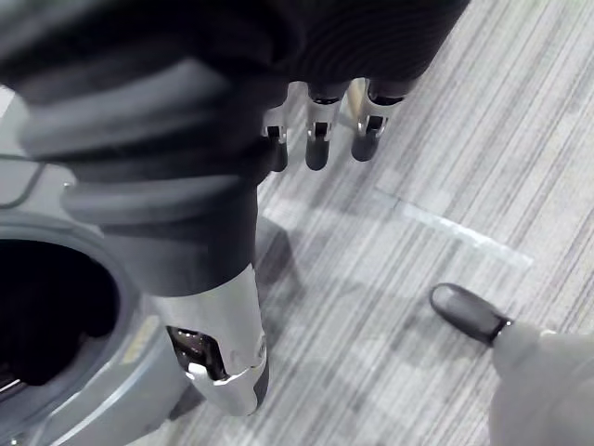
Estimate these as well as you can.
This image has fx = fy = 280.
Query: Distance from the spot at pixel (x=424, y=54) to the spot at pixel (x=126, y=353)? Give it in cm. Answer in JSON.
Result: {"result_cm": 52.6}
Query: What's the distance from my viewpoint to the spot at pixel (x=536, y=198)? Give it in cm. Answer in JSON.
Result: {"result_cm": 50.4}
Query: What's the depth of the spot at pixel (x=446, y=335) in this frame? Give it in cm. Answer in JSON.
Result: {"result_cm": 51.6}
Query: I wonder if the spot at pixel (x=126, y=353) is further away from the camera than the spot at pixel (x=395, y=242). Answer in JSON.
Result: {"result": false}
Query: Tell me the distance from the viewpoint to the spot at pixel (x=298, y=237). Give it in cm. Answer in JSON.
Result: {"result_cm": 65.0}
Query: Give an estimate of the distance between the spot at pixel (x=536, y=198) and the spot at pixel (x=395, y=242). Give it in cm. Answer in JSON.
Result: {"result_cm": 25.2}
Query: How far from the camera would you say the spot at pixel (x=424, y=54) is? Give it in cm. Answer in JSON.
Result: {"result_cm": 7.0}
